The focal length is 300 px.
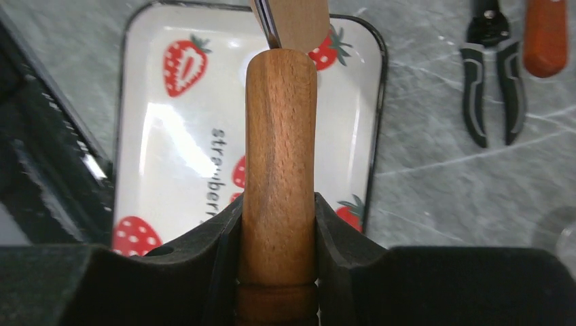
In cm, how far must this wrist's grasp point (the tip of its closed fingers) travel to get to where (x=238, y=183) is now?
17.1

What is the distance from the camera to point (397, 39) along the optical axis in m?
0.296

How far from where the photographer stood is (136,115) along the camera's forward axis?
1.031 ft

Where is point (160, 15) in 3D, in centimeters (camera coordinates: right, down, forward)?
(-13.8, -15.2, 30.4)

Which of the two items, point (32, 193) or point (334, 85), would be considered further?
point (32, 193)

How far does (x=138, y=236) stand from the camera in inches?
12.64

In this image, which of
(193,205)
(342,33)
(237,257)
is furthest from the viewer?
(193,205)

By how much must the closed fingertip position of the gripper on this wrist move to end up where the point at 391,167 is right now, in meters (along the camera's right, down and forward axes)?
(0.107, -0.013, 0.156)

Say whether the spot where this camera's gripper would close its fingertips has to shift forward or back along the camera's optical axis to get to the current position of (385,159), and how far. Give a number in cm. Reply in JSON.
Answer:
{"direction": "forward", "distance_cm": 15.5}

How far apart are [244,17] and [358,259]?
0.294 metres

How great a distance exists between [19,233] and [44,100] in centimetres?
15.3

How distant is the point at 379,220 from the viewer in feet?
1.014

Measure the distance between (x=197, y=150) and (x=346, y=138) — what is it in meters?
0.157

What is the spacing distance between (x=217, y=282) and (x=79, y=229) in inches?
12.98

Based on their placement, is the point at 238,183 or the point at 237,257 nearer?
the point at 237,257

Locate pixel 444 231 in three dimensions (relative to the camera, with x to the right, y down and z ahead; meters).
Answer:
(0.158, 0.073, 0.306)

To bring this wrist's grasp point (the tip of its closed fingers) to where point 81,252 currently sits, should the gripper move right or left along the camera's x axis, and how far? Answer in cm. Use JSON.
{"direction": "left", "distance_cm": 2.0}

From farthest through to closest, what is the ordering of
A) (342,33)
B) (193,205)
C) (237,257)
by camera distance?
(193,205)
(342,33)
(237,257)

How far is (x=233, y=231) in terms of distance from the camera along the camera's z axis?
0.098 meters

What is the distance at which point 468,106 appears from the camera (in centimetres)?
28.9

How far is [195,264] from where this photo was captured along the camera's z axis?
0.065 meters

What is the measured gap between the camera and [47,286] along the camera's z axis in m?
0.031

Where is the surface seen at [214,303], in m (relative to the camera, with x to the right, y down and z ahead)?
(-0.021, 0.038, 0.079)

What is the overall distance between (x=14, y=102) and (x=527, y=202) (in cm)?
55.9

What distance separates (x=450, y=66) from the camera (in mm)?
295

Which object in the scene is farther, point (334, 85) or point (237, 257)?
point (334, 85)

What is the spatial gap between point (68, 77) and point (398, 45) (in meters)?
0.354
